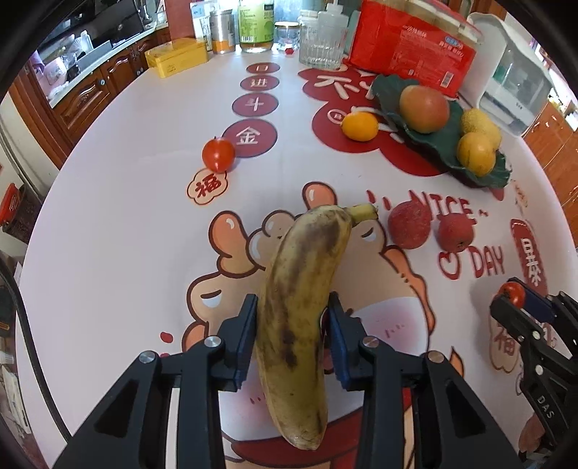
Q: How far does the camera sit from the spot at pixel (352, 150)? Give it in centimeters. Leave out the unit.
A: 19.4
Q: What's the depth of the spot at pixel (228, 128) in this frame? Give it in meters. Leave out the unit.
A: 0.201
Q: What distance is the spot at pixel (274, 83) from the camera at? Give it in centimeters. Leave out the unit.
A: 24.9
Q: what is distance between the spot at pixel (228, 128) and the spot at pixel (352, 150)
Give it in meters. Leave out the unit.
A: 0.126
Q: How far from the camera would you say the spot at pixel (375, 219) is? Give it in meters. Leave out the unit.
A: 0.163
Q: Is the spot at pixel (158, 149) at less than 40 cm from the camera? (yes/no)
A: yes
